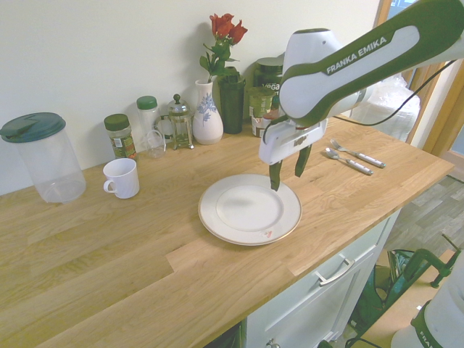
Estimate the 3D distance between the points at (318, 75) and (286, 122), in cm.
19.2
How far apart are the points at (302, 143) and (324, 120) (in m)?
0.08
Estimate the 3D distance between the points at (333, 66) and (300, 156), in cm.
34.6
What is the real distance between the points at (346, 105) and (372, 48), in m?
0.13
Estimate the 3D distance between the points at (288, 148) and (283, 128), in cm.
5.9
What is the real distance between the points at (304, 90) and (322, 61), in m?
0.05
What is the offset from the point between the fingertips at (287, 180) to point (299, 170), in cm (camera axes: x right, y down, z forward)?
3.3, -2.4, 1.3
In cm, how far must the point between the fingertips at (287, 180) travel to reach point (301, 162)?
5.7
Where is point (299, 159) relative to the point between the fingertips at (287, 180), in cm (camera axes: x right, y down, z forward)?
3.0, -5.3, -0.4
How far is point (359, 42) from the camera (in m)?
0.36
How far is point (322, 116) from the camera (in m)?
0.45
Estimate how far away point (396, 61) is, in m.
0.34
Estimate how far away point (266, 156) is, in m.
0.60
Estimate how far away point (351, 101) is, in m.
0.47
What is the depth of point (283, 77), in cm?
46.0
